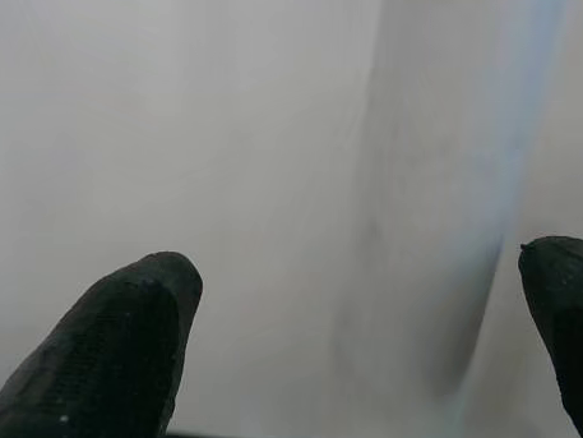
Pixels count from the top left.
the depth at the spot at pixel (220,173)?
35.9 cm.
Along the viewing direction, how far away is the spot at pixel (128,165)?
36.3 cm.
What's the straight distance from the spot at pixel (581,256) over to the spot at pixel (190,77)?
29.1 cm.
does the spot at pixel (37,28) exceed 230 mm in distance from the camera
Yes.
